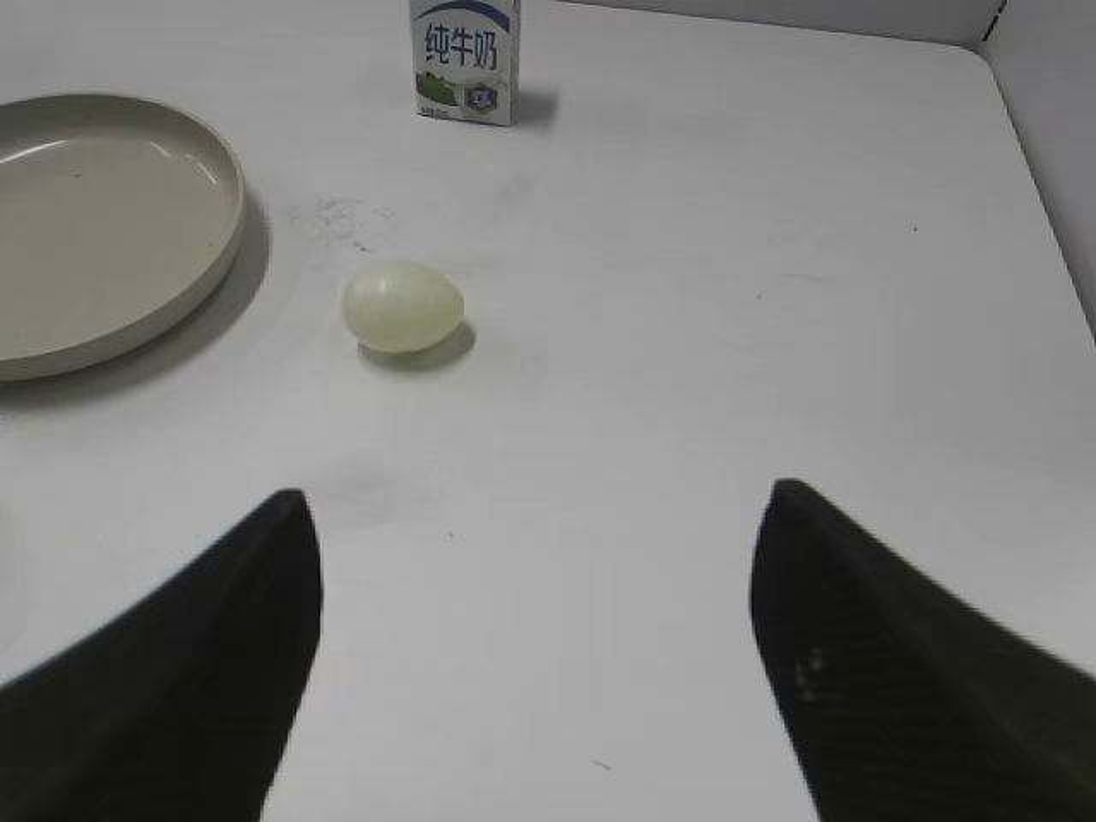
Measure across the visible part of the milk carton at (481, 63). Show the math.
Physical size ≈ 6.7 cm
Edge pixels: (413, 63), (518, 63)
Size in pixels = 518 - 413 = 105 px
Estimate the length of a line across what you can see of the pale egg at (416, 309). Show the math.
Physical size ≈ 5.6 cm
Edge pixels: (341, 309), (464, 309)
Size in pixels = 464 - 341 = 123 px
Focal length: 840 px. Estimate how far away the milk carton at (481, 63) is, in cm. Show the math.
Depth = focal length · physical size / size in pixels = 840 · 6.7 / 105 = 53.6 cm
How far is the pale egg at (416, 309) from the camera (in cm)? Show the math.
Depth = focal length · physical size / size in pixels = 840 · 5.6 / 123 = 38.2 cm
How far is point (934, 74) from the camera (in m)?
0.588
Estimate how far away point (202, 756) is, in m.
0.082
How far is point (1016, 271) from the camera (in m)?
0.466
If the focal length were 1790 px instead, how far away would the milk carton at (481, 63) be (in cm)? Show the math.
Depth = focal length · physical size / size in pixels = 1790 · 6.7 / 105 = 114.2 cm
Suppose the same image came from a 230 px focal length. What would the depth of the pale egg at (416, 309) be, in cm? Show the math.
Depth = focal length · physical size / size in pixels = 230 · 5.6 / 123 = 10.5 cm
